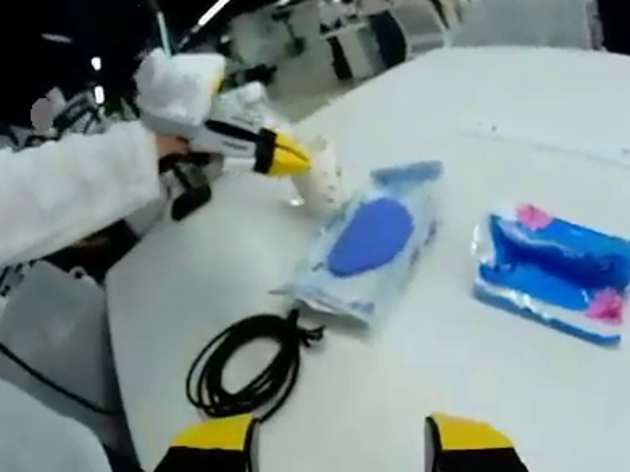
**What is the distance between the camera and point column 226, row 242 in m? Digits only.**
0.481

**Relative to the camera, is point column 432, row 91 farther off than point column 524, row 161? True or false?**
True.

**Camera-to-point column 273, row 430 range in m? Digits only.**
0.223

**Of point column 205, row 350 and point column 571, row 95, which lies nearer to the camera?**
point column 205, row 350

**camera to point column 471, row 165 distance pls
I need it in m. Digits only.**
0.380

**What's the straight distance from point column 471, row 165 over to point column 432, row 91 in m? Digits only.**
0.349

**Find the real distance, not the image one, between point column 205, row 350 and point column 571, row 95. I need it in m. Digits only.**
0.656

